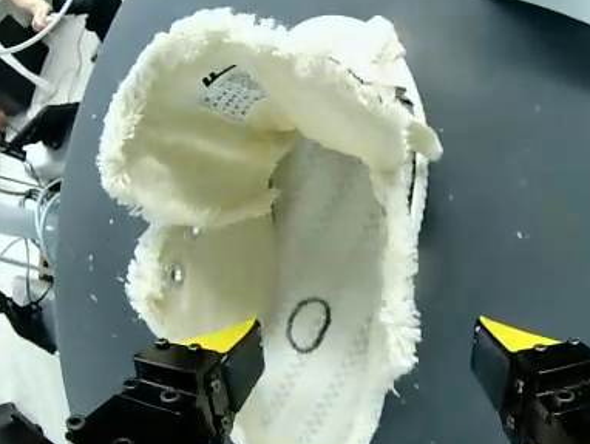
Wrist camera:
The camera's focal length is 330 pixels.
Of the surface at (274, 413) and the surface at (125, 365), the one sitting further away is the surface at (125, 365).
Of the surface at (142, 30) and the surface at (533, 197), the camera is closer to the surface at (533, 197).
From where the picture was taken, the surface at (297, 333) is about 6.8 inches away.
Relative to the camera, the surface at (320, 310) sits at a depth of 6.8 inches.
The distance from the camera to the surface at (423, 401) is 6.4 inches.
The direct distance between the surface at (274, 413) and the surface at (297, 333) works out to 2.0 inches.
